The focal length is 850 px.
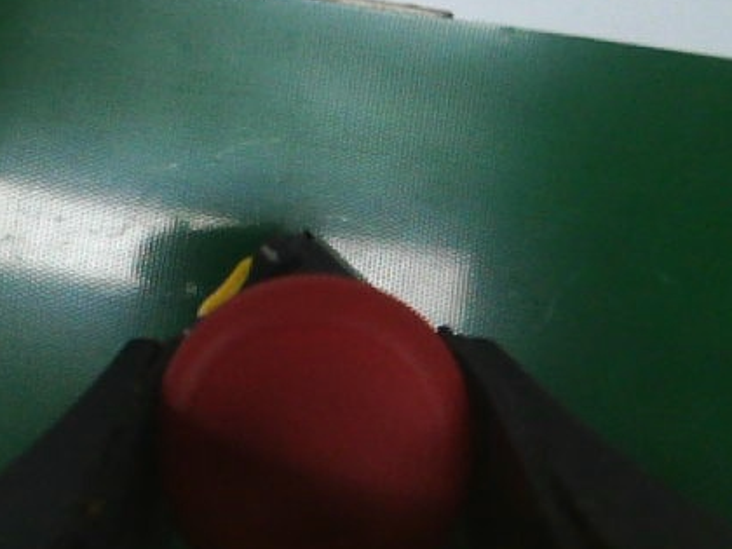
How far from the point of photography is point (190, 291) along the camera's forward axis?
0.609 ft

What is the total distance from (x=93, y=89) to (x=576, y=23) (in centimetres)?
15.7

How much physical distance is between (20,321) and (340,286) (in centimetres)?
10.2

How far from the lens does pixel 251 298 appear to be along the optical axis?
0.349 ft

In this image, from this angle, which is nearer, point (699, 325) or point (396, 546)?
point (396, 546)

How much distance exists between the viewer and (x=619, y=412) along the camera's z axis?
0.198 metres

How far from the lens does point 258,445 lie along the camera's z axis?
0.102 m

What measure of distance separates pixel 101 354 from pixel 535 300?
0.096 metres

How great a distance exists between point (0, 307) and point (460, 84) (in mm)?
112

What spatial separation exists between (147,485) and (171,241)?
9.0 cm

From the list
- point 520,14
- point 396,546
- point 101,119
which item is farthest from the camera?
point 520,14

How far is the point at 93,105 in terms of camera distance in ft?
0.598

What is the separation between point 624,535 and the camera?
7.7 centimetres

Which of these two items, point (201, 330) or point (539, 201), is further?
point (539, 201)

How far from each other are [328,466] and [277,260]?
3.05 inches

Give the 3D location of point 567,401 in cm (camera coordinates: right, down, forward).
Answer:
(4.4, 2.8, 19.7)

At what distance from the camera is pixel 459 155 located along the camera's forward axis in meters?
0.193

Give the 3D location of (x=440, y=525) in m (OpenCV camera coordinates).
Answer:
(0.009, 0.029, 0.105)

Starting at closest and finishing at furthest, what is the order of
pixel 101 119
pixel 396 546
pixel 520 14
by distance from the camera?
pixel 396 546, pixel 101 119, pixel 520 14

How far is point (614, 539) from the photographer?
76mm

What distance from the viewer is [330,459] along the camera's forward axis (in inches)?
4.02

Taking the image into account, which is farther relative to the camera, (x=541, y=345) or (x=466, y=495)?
(x=541, y=345)

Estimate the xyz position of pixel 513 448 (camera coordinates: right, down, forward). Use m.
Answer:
(0.016, 0.018, 0.095)
